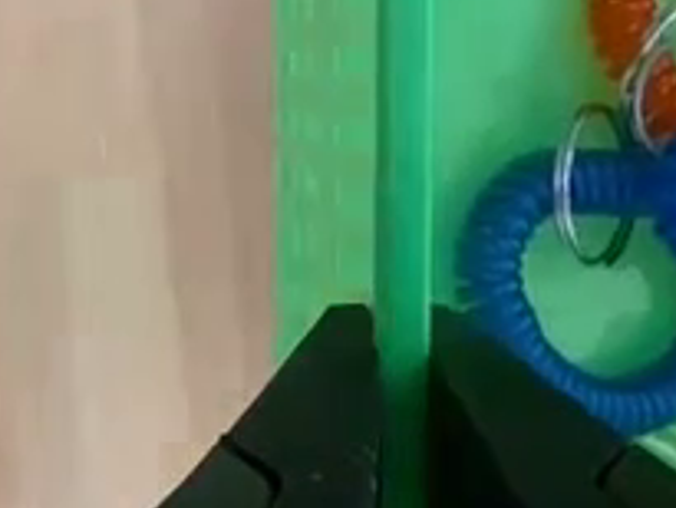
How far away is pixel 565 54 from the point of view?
177mm

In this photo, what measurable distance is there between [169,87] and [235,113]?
19 millimetres

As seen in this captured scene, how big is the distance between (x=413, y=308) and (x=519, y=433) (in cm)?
2.0

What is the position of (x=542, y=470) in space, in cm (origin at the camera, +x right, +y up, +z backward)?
(1.3, -1.4, -7.2)

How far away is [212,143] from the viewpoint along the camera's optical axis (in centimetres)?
27.9

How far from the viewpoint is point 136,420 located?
274 mm

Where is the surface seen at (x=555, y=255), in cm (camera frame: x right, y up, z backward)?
(3.5, 0.0, -17.8)

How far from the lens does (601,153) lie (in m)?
0.173

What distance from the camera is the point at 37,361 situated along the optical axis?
0.265 metres

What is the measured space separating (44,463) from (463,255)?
0.144 m

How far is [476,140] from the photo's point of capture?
0.170m

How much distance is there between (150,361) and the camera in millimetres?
275

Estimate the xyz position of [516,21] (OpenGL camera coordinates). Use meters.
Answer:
(0.029, 0.038, -0.173)

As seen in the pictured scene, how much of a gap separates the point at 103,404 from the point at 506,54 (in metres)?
0.148

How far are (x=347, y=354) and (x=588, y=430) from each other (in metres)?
0.024

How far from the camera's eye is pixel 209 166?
279 mm

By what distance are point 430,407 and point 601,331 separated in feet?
0.322

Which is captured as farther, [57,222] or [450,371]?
[57,222]

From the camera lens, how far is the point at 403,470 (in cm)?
9.8
